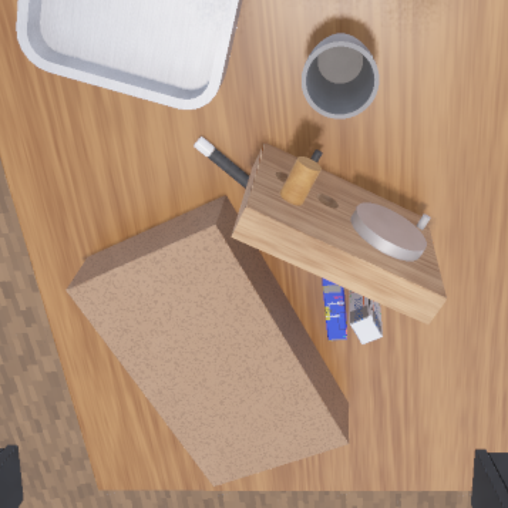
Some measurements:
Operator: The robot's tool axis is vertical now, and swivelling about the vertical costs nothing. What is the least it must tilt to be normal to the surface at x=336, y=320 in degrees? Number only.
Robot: 1
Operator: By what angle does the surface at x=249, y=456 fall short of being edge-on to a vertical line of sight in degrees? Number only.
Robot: 90
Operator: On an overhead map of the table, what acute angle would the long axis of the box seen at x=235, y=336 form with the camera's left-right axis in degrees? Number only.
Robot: 62
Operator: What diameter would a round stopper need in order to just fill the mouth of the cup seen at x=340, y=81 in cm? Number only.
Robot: 4.2
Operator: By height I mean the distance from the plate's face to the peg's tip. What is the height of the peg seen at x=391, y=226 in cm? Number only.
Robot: 0.8
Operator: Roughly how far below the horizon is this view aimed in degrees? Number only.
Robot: 60
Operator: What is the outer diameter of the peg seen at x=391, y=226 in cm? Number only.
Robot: 5.3
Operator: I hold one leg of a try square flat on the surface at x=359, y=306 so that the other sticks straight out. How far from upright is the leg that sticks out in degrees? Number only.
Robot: 90
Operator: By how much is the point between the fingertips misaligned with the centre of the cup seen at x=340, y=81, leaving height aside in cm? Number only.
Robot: 1.9
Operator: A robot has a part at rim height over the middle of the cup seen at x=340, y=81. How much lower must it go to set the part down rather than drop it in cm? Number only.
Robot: 5.1
